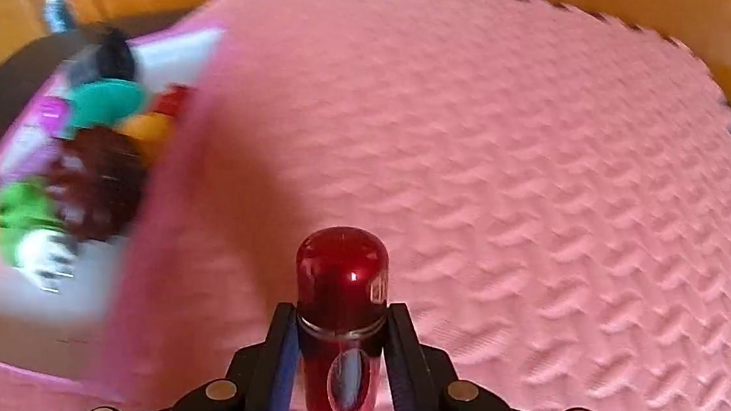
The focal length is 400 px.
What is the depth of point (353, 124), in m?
0.243
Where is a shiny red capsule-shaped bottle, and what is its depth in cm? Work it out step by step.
Location: (343, 263)
Endpoints: (298, 328), (384, 328)
Span in the image = 384 - 298 = 86 px
Physical span ~ 2.4 cm
Depth = focal length * physical span / span in the image = 400 * 2.4 / 86 = 11.2 cm
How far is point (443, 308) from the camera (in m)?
0.162
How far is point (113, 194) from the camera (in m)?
0.179
